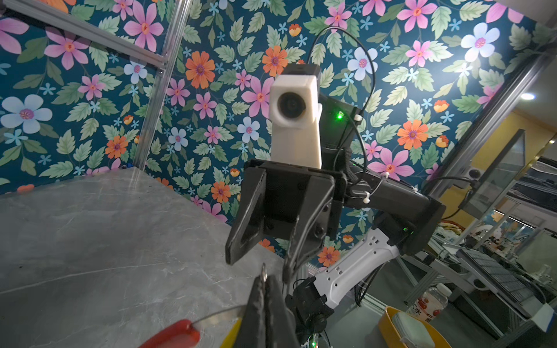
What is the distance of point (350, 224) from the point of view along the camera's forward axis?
28.99 inches

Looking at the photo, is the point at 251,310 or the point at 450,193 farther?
the point at 450,193

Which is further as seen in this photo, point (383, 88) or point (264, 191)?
point (383, 88)

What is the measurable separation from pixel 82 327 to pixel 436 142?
0.973 m

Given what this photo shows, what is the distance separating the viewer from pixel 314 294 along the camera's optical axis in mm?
449

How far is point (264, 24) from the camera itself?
2.115 ft

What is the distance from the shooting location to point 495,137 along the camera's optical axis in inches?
23.49

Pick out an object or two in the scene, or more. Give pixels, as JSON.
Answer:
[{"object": "small silver ring", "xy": [263, 273]}, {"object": "red sleeve", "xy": [174, 334]}]

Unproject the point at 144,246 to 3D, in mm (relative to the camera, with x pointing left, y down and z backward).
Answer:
(324, 175, -514)

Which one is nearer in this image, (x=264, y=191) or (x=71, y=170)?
(x=264, y=191)

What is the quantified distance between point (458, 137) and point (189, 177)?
0.964 m

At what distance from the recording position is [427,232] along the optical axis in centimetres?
38.3

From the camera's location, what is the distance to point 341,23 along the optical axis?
60.2cm

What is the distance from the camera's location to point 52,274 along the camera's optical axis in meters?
0.373

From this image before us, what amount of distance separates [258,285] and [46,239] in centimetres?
58.3

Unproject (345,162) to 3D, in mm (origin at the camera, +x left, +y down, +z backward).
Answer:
(-104, -17, -260)

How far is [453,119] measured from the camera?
1.974 feet

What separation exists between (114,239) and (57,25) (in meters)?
0.455
